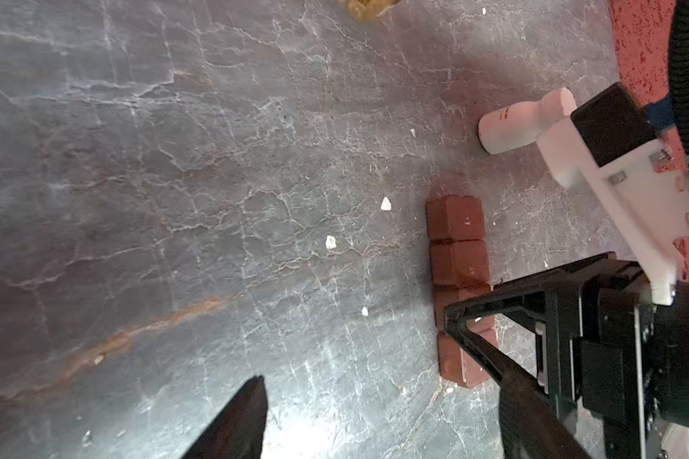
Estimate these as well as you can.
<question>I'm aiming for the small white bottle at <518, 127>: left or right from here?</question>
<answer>Hmm, right.</answer>
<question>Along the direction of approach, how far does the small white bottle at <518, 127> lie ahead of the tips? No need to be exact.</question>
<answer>About 22 cm, forward only.</answer>
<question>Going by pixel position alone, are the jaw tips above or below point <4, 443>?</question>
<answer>The jaw tips appear above point <4, 443> in the shot.</answer>
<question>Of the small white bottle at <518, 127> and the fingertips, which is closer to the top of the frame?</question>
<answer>The small white bottle at <518, 127> is nearer the top of the frame than the fingertips.</answer>
